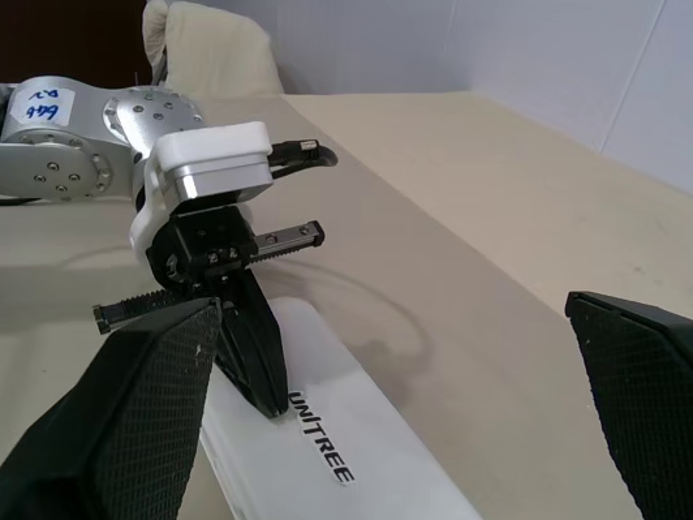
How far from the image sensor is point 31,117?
265 mm

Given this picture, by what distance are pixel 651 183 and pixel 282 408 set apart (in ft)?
2.167

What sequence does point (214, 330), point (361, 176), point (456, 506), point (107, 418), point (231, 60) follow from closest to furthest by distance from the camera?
point (107, 418) < point (214, 330) < point (456, 506) < point (361, 176) < point (231, 60)

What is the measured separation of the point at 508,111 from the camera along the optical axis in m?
0.891

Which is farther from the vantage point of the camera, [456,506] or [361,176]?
[361,176]

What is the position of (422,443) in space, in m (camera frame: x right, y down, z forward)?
(0.037, 0.090, 0.246)

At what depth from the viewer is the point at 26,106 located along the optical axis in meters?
0.270

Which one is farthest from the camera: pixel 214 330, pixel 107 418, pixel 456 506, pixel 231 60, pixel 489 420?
pixel 231 60

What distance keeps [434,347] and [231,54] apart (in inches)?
40.51

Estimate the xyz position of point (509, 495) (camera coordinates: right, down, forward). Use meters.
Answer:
(0.080, 0.115, 0.244)

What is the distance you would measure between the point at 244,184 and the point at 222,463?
0.404ft

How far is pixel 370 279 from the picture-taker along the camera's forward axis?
15.26 inches

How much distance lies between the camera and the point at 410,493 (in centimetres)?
22.2

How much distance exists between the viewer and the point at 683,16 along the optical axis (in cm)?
66.0

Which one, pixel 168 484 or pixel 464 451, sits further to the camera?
pixel 464 451

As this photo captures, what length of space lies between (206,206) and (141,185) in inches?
2.58

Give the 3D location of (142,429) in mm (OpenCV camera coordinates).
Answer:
(-26, 22, 66)

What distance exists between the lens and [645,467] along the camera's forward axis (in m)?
0.074

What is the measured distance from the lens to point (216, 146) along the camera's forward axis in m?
0.219

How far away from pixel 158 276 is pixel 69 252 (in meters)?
0.147

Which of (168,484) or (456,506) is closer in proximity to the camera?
(168,484)

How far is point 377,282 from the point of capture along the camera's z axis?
0.385 metres

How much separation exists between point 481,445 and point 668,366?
217 millimetres
